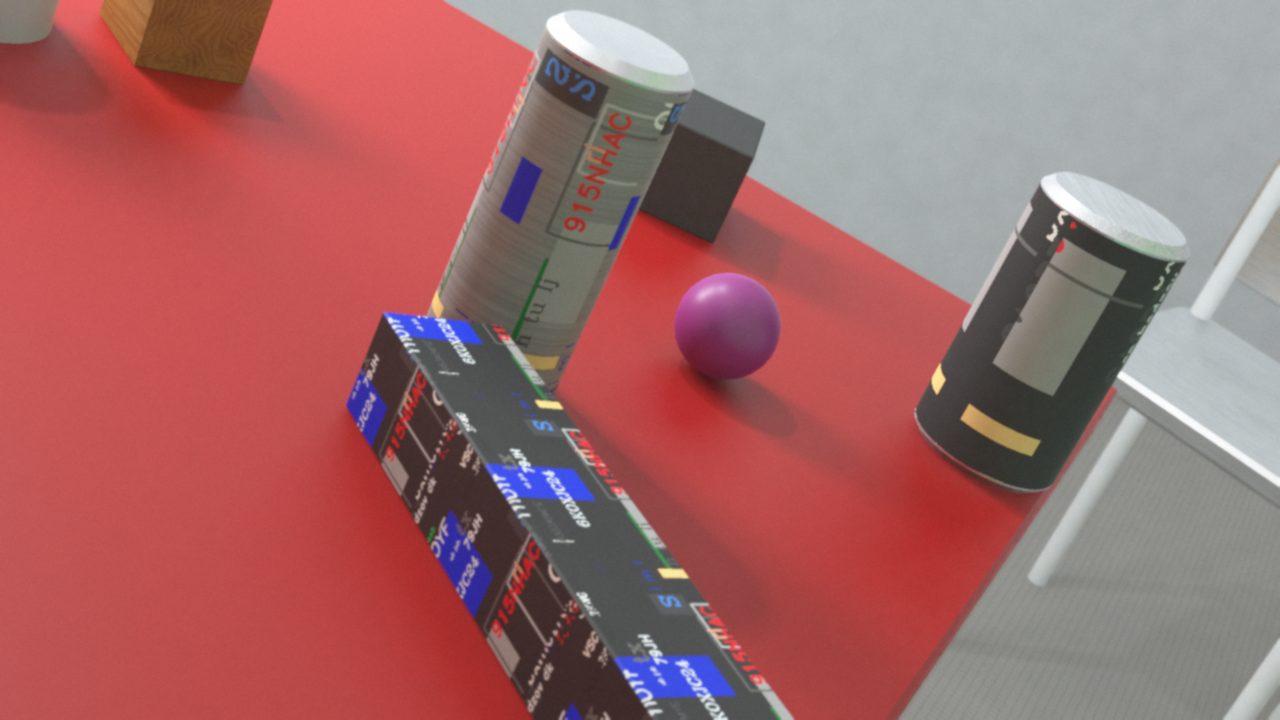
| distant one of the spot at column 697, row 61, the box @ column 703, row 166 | the spot at column 697, row 61 |
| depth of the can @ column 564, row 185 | 23.7 in |
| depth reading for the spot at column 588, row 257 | 24.3 in |
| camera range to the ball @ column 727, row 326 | 28.1 in |
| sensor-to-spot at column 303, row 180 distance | 29.3 in |
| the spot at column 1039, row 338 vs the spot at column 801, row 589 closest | the spot at column 801, row 589 |
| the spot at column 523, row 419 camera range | 22.1 in |
